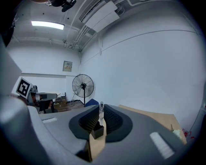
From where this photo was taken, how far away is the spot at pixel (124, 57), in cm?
approx. 88.7 cm

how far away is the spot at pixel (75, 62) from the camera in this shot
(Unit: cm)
approx. 246.2 cm

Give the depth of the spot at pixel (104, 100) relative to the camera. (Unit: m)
approx. 1.253 m

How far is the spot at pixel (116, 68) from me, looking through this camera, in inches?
approx. 40.1 in

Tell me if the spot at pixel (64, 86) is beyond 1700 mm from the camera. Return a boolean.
true

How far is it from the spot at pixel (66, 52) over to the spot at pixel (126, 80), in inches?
approx. 119.2 in

